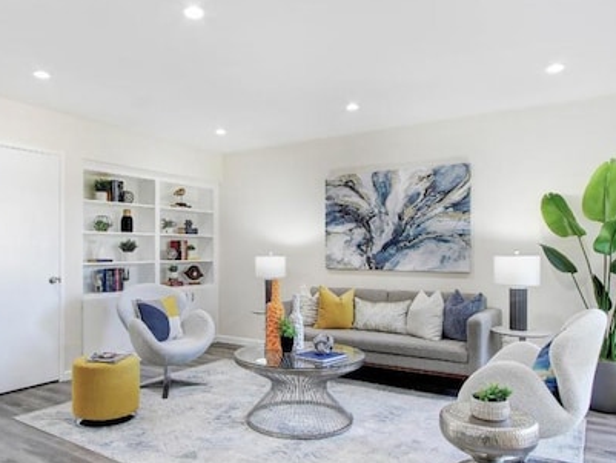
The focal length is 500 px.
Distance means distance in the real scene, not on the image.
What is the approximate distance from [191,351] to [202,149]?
3.11 meters

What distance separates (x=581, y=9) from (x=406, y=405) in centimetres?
296

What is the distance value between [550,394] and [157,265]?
177 inches

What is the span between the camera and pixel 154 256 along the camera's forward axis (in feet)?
19.2

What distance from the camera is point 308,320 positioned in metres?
5.23

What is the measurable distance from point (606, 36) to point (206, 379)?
13.5ft

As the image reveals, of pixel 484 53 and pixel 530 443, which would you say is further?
pixel 484 53

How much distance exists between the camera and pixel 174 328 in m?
4.66

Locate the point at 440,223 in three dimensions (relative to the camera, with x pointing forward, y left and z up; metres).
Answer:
(5.19, -1.34, 0.07)

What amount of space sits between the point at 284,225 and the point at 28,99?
3.11m

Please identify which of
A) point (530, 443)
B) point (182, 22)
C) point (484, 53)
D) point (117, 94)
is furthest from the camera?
point (117, 94)

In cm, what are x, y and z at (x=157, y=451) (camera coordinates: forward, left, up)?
(301, 94, -137)

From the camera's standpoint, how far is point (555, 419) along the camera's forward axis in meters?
2.55

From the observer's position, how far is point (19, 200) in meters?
4.40

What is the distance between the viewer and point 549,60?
12.1 ft

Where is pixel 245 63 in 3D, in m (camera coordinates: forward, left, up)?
(3.64, 0.47, 1.22)

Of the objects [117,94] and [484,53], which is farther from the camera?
[117,94]

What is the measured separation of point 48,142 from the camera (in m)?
4.65

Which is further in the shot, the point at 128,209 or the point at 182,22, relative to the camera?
the point at 128,209

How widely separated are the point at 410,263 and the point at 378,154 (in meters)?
1.27

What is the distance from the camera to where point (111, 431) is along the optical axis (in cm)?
332

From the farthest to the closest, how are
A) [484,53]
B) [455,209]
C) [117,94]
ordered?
[455,209] → [117,94] → [484,53]

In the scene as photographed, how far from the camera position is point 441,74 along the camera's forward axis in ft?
12.9
